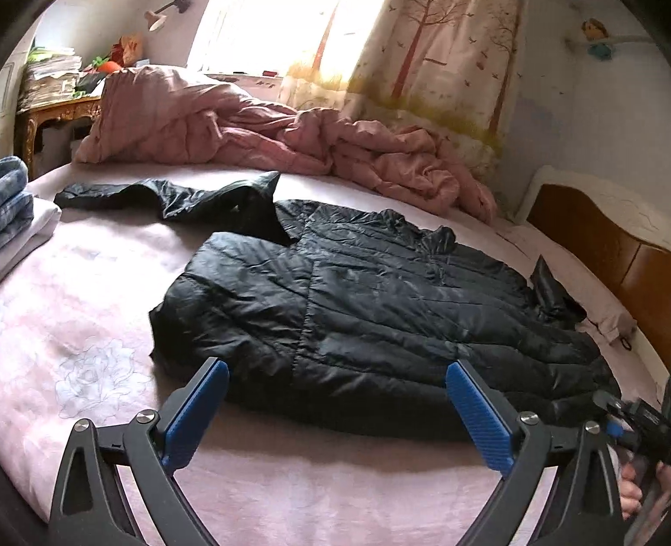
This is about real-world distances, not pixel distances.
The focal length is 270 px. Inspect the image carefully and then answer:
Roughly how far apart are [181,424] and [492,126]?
148.6cm

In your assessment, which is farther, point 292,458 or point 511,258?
point 511,258

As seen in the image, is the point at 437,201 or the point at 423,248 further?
the point at 437,201

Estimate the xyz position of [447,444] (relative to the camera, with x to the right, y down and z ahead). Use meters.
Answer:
(0.082, 0.124, 0.151)

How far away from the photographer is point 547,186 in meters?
1.134

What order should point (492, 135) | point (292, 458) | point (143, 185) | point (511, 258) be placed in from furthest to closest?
point (492, 135) > point (511, 258) > point (143, 185) > point (292, 458)

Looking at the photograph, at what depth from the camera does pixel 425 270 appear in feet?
1.203

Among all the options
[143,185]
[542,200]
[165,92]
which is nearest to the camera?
[143,185]

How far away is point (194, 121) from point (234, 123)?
0.423 ft

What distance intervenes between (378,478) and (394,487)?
1.2cm

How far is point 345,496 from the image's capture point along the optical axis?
11.0 centimetres

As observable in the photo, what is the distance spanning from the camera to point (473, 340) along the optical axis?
0.190 metres

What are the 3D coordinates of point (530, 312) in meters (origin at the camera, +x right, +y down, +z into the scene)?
(0.340, 0.065, 0.368)

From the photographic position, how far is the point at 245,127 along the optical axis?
2.141 feet

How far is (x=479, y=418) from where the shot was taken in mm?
72

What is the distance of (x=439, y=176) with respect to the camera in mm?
805

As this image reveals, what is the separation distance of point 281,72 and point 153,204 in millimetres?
1261

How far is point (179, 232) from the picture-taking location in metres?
0.295

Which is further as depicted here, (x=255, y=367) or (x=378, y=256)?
(x=378, y=256)

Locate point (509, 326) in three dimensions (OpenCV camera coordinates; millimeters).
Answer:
(165, 49, 209)

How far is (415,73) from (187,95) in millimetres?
1089

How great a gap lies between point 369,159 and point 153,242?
27.35 inches

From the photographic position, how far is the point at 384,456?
0.139m
